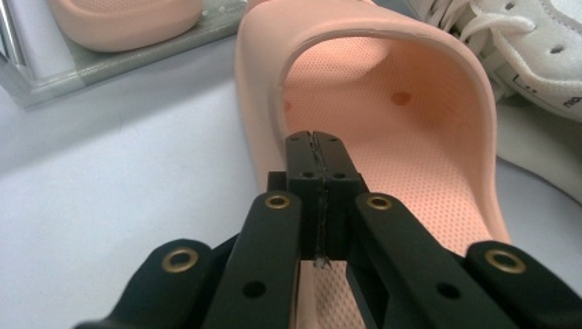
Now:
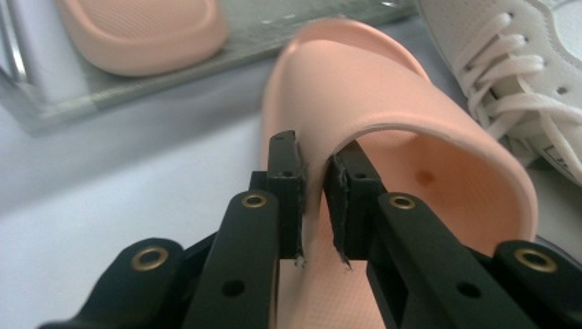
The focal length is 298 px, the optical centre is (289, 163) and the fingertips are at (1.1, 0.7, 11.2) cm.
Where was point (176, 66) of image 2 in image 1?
[153, 38]
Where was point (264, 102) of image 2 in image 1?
[235, 66]
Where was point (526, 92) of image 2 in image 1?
[478, 15]
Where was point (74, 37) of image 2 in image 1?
[59, 20]
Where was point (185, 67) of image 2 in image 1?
[164, 41]
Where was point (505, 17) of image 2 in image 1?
out of view
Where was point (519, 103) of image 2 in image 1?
[472, 27]
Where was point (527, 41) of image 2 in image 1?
out of view
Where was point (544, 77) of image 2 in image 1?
out of view
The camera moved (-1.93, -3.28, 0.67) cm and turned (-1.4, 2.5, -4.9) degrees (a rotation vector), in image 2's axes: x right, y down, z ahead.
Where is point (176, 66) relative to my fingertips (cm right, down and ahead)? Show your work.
Match in image 1: (153, 38)
Lens distortion: small
Without the rotation = (153, 38) rotated by (1.4, -2.5, 4.9) degrees = (147, 15)
Parallax in y = 15 - 66 = -51 px
Pixels from centre = 15 - 163 = -148 px
Depth = (focal length * move down - pixels from centre * move ahead) / parallax = (298 * (-3.28) - (-148) * 0.67) / (-51) = (-977.44 - (-99.16)) / (-51) = -878.28 / (-51) = 17.2 cm
Right of the camera = (x - centre x) * depth / focal length = (176 - 289) * 17.2 / 298 = -6.5 cm
Down from the camera = (y - centre y) * depth / focal length = (66 - 163) * 17.2 / 298 = -5.6 cm
From the fingertips = (right, down, depth) - fingertips = (-6.5, -5.6, 17.2) - (1.1, 0.7, 11.2) = (-7.6, -6.3, 6.0) cm
Between the fingers? no
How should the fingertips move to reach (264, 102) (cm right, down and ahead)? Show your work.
Match in image 1: (235, 66)
Lens distortion: small
Without the rotation = (235, 66) rotated by (1.4, -2.5, 4.9) degrees = (230, 52)
Parallax in y = 52 - 102 = -50 px
Pixels from centre = 52 - 163 = -111 px
Depth = (focal length * move down - pixels from centre * move ahead) / parallax = (298 * (-3.28) - (-111) * 0.67) / (-50) = (-977.44 - (-74.37)) / (-50) = -903.07 / (-50) = 18.1 cm
Right of the camera = (x - centre x) * depth / focal length = (264 - 289) * 18.1 / 298 = -1.5 cm
Down from the camera = (y - centre y) * depth / focal length = (102 - 163) * 18.1 / 298 = -3.7 cm
From the fingertips = (right, down, depth) - fingertips = (-1.5, -3.7, 18.1) - (1.1, 0.7, 11.2) = (-2.6, -4.4, 6.9) cm
Between the fingers? no
